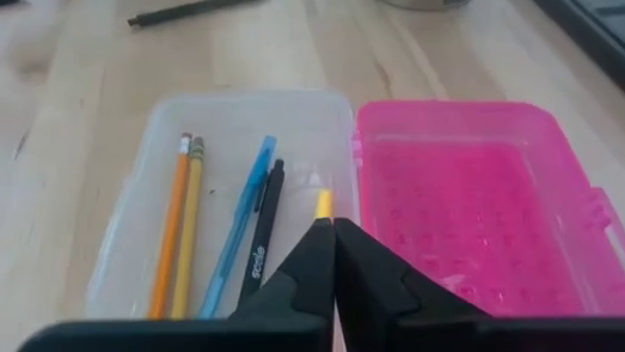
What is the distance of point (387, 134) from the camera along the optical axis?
280mm

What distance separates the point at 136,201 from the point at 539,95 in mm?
323

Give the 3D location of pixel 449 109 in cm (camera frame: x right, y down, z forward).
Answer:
(9.5, -4.6, 27.0)

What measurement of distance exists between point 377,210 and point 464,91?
0.143m

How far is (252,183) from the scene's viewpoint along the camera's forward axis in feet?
0.851

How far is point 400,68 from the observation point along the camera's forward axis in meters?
0.338

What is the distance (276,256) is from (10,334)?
14.9 cm

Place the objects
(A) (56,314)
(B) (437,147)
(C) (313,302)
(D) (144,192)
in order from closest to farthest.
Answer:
(C) (313,302) < (A) (56,314) < (D) (144,192) < (B) (437,147)

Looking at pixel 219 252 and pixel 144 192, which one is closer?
pixel 219 252

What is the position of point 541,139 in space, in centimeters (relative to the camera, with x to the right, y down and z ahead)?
(15.3, -2.4, 26.0)

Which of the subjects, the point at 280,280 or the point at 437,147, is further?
the point at 437,147

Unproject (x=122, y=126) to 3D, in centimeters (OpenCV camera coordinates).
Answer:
(-14.6, -3.8, 29.3)

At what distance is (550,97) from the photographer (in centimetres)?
32.0

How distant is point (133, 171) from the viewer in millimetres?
268

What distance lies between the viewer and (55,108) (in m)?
0.303

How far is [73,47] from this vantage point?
348 mm

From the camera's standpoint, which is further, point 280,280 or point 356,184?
point 356,184

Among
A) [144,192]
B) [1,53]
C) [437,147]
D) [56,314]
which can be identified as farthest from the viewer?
[1,53]

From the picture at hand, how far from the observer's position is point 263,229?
0.238 m

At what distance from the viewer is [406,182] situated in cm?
26.5

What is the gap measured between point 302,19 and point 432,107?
0.591 ft

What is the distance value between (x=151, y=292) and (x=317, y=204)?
0.112m

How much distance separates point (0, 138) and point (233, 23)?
0.718 ft
